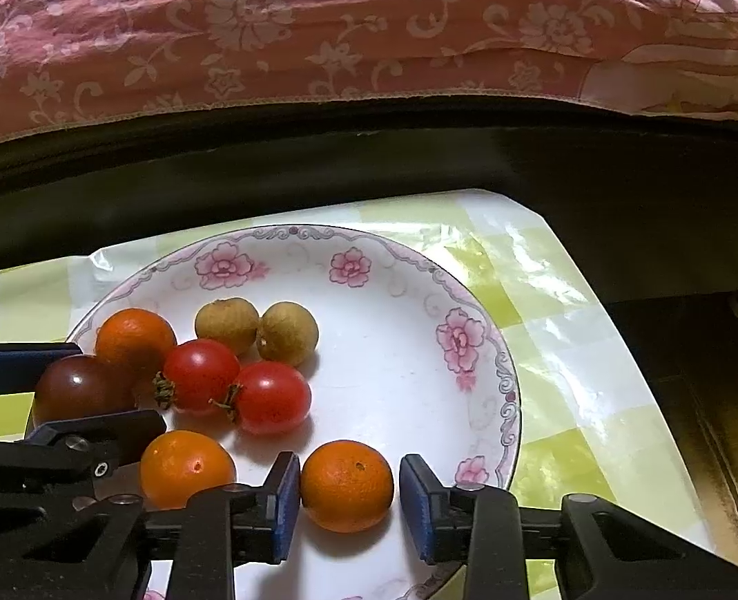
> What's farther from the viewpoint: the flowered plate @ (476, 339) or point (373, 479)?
the flowered plate @ (476, 339)
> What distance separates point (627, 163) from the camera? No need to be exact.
29 cm
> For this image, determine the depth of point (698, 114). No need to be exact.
27 cm
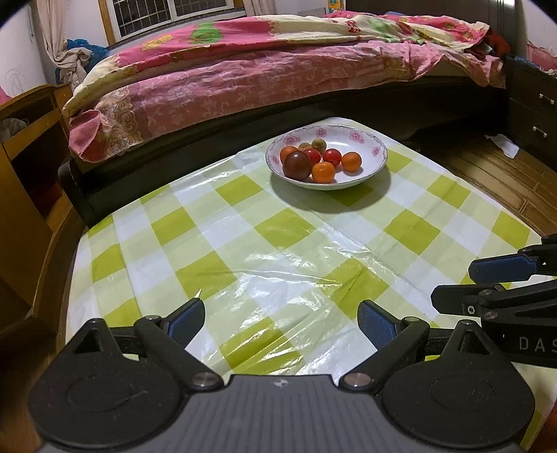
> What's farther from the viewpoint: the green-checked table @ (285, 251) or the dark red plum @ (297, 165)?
the dark red plum
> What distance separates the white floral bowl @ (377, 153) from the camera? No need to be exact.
36 cm
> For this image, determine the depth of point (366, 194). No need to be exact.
34 cm
